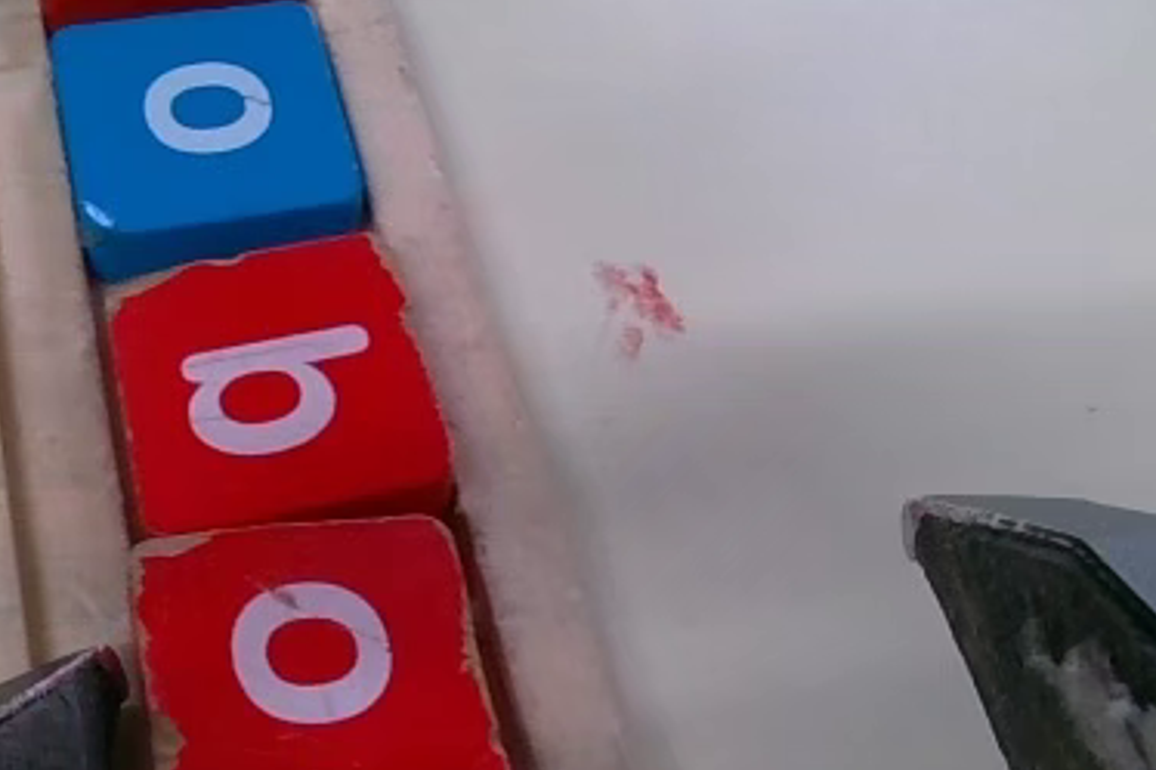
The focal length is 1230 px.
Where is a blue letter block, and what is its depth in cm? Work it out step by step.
Location: (208, 143)
Opposite edges: (68, 159), (341, 102)
Span in the image = √((341 − 68)² + (159 − 102)²) = 279 px
Real span ≈ 3.0 cm
Depth = focal length × real span ÷ span in the image = 1230 × 3.0 ÷ 279 = 13.2 cm
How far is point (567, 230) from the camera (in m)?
0.142
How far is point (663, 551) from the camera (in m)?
0.126
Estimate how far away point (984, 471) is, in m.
0.135
